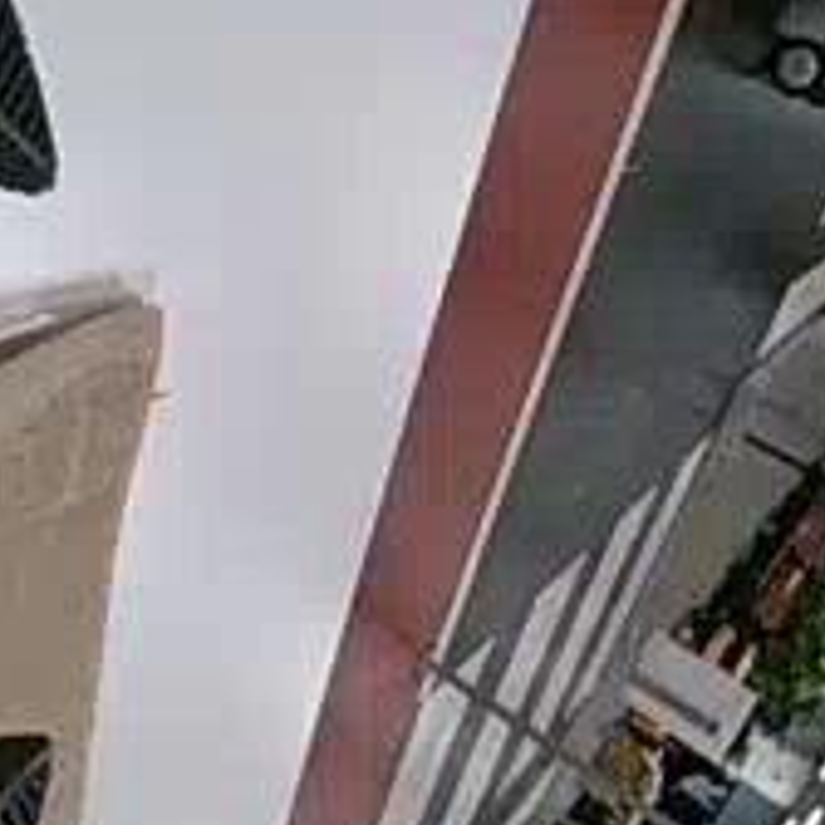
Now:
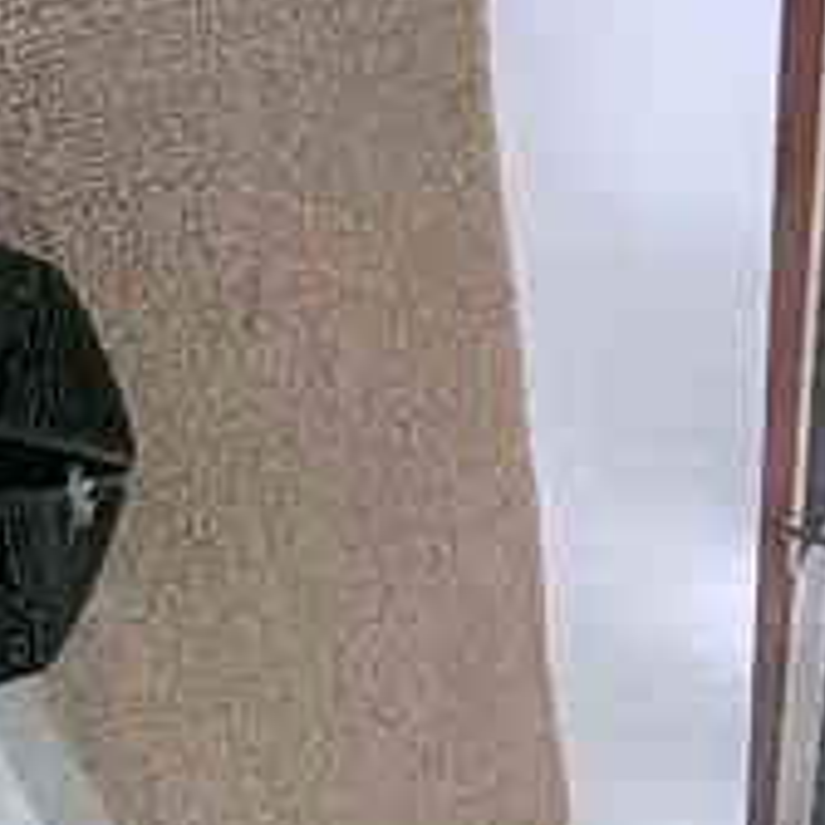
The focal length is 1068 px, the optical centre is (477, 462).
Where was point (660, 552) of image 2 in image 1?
[202, 785]
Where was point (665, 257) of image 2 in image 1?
[259, 588]
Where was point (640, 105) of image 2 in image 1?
[261, 497]
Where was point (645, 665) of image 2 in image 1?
out of view
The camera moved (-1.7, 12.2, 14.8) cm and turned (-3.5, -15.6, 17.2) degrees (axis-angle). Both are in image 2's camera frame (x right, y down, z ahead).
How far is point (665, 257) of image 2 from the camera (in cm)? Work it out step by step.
Match in image 1: (259, 588)
Lens distortion: small
Without the rotation = (259, 588) rotated by (3.5, 15.6, -17.2) degrees = (585, 536)
Disparity in y = 536 − 257 = 279 px
Pixels from centre = 536 − 462 = 74 px
Depth = (focal length × move down − pixels from centre × move ahead) / disparity = (1068 × 12.2 − 74 × 14.8) / 279 = (13029.6 − 1095.2) / 279 = 11934.4 / 279 = 42.8 cm
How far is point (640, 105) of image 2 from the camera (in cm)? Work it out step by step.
Match in image 1: (261, 497)
Lens distortion: small
Without the rotation = (261, 497) rotated by (3.5, 15.6, -17.2) degrees = (561, 450)
Disparity in y = 450 − 105 = 345 px
Pixels from centre = 450 − 462 = -12 px
Depth = (focal length × move down − pixels from centre × move ahead) / disparity = (1068 × 12.2 − (-12) × 14.8) / 345 = (13029.6 − (-177.6)) / 345 = 13207.2 / 345 = 38.3 cm
